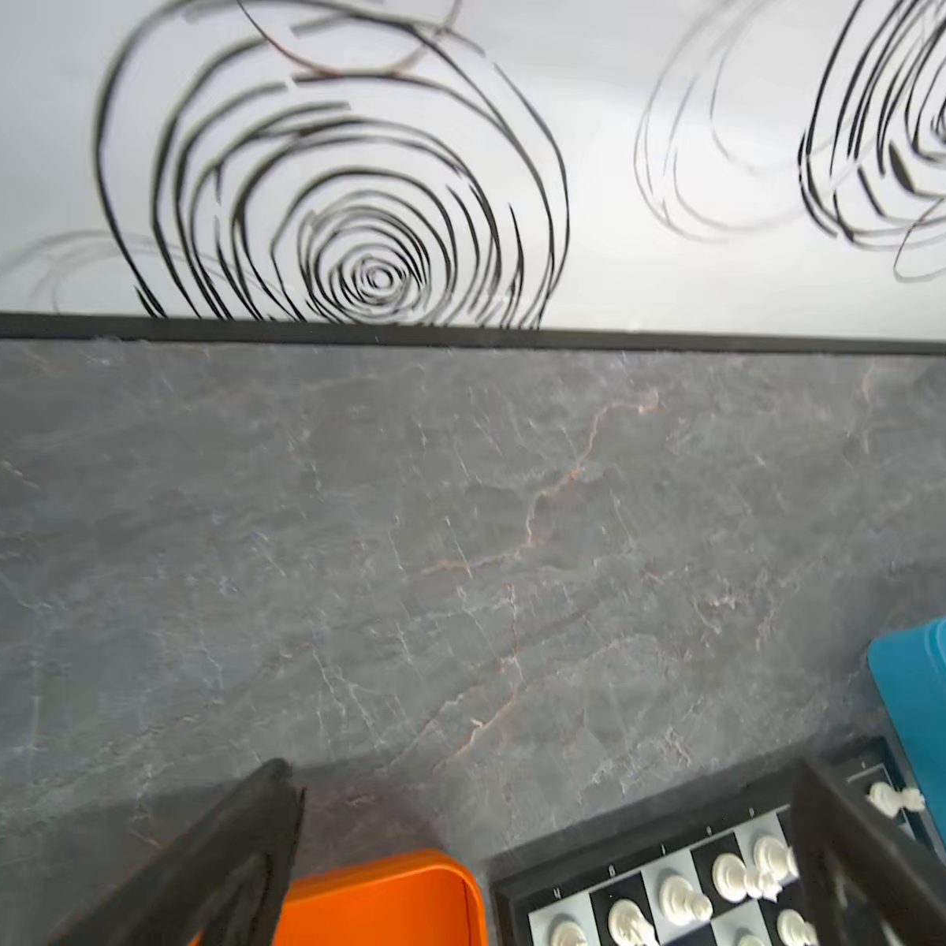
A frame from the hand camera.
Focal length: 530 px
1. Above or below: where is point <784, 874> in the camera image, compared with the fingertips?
Point <784, 874> appears below the fingertips in the camera image.
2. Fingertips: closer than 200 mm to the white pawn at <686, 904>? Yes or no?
no
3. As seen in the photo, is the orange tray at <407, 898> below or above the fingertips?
The orange tray at <407, 898> appears below the fingertips in the photo.
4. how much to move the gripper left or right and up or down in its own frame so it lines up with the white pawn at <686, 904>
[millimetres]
The alignment correction needed for the white pawn at <686, 904> in gripper coordinates is 72 mm right and 210 mm down.
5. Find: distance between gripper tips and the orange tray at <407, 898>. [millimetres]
The gap between the jaw tips and the orange tray at <407, 898> is about 228 mm.
